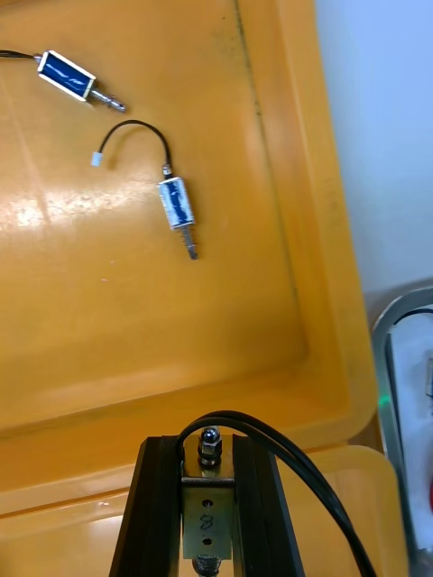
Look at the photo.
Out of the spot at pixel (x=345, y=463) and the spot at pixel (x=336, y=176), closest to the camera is the spot at pixel (x=336, y=176).
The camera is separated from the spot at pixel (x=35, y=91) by 22.1 centimeters.
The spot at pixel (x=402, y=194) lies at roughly 23.7 centimeters from the camera.
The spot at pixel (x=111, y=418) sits 25.2 centimeters from the camera.
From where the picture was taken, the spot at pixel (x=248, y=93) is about 22.3 centimeters away.
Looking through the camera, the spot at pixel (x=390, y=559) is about 21.3 centimeters away.
